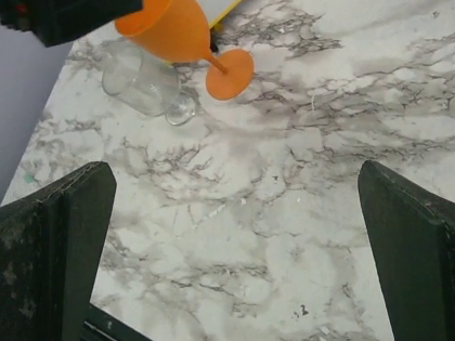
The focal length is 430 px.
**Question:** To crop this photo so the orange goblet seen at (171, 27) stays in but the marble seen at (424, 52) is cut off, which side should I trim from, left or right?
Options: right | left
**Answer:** right

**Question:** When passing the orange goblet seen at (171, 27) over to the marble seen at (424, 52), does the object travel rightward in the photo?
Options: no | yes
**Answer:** yes

